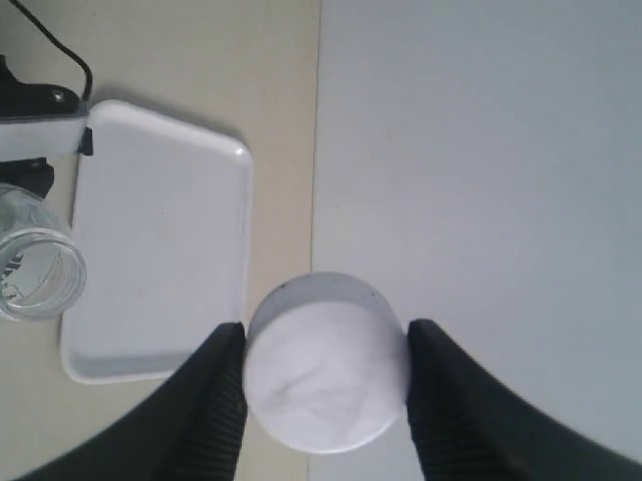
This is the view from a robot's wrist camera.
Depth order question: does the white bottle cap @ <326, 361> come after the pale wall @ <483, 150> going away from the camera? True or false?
False
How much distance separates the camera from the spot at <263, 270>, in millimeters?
Approx. 609 millimeters
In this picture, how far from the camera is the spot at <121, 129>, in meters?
Approx. 0.483 meters
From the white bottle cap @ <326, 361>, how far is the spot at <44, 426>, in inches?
Approx. 16.2 inches
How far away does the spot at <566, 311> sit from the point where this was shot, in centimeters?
Approx. 43.8 centimeters
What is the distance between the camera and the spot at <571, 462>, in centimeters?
Approx. 6.5 centimeters
